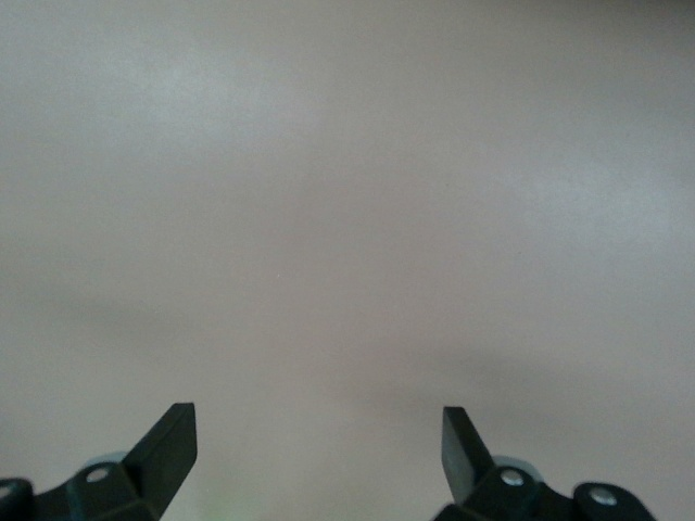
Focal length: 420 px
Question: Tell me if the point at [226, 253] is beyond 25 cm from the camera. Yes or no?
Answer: yes

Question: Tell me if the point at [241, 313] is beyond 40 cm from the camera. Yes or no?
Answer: yes

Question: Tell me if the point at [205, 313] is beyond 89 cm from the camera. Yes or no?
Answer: no

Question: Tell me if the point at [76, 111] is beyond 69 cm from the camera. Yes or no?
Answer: no

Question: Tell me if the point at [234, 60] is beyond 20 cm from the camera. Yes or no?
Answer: yes

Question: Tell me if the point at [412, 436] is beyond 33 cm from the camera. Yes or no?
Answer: yes

